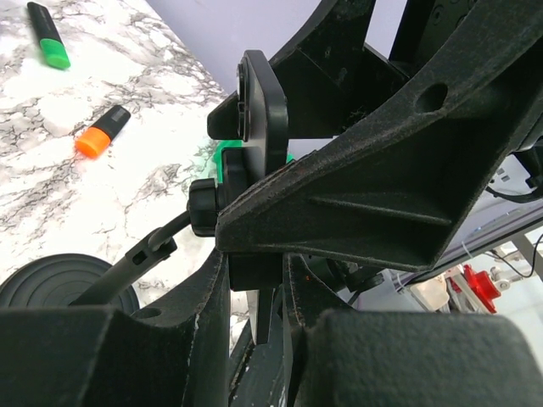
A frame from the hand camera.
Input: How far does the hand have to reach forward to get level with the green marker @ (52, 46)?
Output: 0.331m
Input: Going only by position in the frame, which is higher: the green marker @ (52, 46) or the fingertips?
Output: The green marker @ (52, 46)
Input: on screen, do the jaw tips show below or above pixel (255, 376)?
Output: Above
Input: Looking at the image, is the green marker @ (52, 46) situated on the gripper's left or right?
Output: Left
